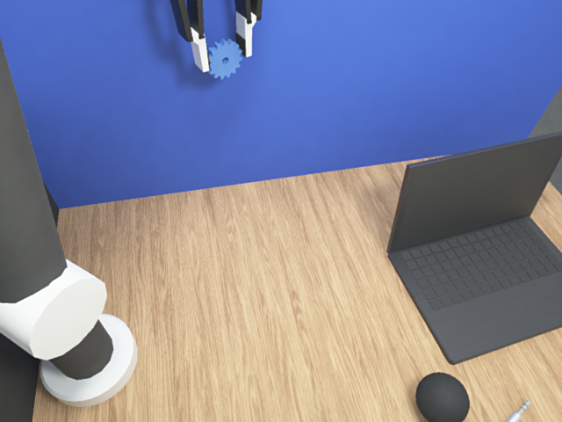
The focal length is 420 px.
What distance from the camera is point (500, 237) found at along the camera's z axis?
0.751 metres

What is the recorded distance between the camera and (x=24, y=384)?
53.6cm

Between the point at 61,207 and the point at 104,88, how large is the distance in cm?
27.3

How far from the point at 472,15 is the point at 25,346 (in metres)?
0.739

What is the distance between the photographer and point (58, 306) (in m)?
0.400

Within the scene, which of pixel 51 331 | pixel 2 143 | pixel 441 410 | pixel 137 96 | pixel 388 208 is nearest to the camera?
pixel 2 143

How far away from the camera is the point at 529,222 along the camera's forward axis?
0.778 metres

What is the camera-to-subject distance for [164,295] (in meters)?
0.664

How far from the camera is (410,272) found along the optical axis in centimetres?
69.8

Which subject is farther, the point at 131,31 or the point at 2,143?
the point at 131,31

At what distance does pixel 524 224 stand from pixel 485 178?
178 millimetres

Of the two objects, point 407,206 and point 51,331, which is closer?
point 51,331

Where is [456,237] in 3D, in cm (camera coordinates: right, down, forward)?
(31.4, 4.8, 74.8)

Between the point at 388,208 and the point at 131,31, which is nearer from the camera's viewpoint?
the point at 131,31

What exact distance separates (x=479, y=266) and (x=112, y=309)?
602 mm

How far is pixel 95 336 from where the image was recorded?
1.669 feet

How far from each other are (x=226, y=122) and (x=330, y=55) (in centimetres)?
19.9

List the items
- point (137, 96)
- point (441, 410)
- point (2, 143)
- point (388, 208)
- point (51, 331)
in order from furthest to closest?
point (388, 208) → point (137, 96) → point (441, 410) → point (51, 331) → point (2, 143)

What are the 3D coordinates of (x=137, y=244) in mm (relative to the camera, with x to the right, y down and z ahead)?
(-248, 59, 723)

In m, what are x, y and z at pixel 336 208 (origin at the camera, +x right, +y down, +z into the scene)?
(0.106, -0.004, 0.795)

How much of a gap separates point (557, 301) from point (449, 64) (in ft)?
1.406

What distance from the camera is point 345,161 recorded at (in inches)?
33.24

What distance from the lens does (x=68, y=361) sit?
0.497 metres
